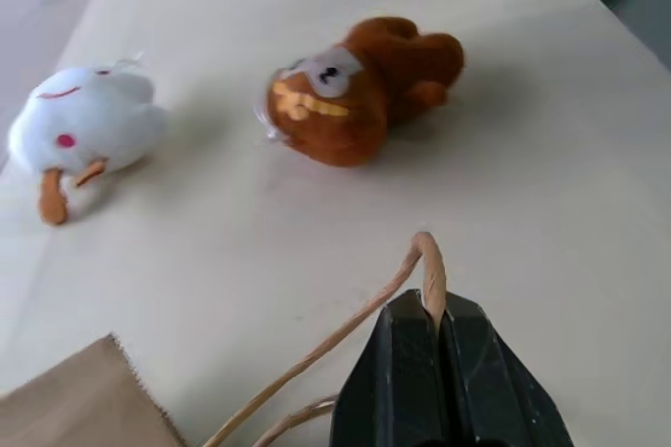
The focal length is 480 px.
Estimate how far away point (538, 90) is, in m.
0.238
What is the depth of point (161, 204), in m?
0.250
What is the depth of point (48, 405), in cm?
14.8
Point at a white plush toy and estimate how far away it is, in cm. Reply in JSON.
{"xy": [85, 121], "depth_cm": 24.5}
